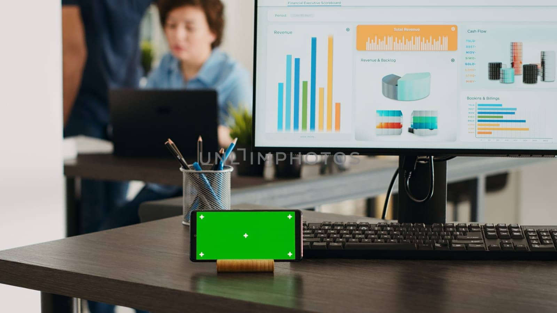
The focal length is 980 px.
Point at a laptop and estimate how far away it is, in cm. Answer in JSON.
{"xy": [163, 121], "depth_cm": 299.3}
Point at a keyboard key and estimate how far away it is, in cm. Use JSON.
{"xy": [379, 246], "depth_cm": 150.0}
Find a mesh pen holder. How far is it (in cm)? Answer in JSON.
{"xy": [205, 190], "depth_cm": 173.0}
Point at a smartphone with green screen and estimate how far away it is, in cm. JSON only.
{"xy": [245, 234], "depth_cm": 144.1}
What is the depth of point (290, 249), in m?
1.438
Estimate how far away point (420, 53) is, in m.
1.617
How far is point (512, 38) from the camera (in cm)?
161.2
